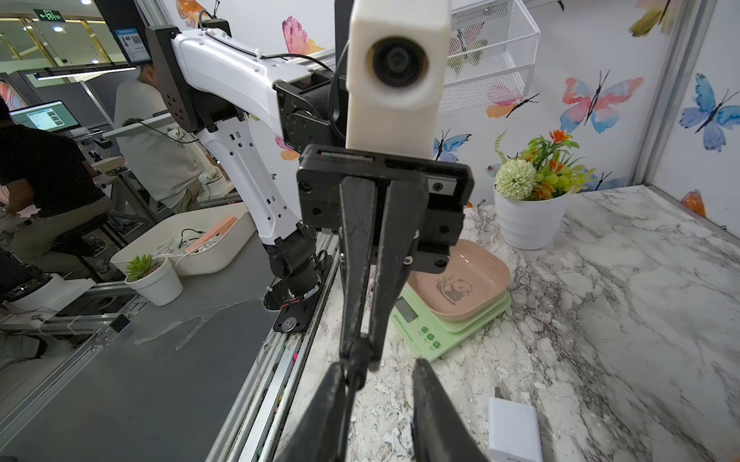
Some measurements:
- teleop check: sideways distance from claw to the white charger block at [515, 443], in inches? Just the number. Positive means right.
= 5.9
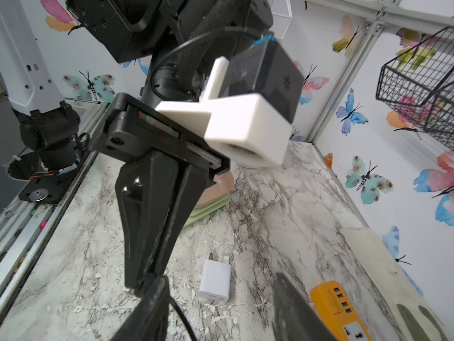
- teleop check: sideways distance from claw to the orange power strip, in inches? Just the number. Positive means right.
= 7.9
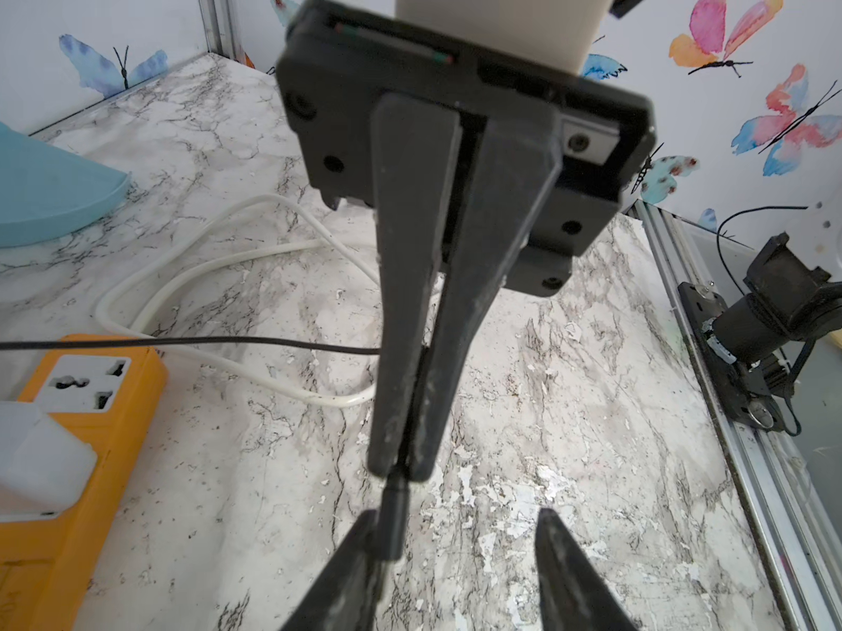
- teleop check: sideways distance from claw to the orange power strip, in inches? Just the number. Positive means right.
= -7.1
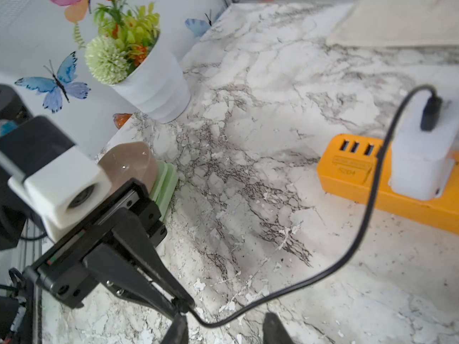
- teleop check: sideways distance from claw to the orange power strip, in inches? Just the number. Count right as positive.
= 4.5
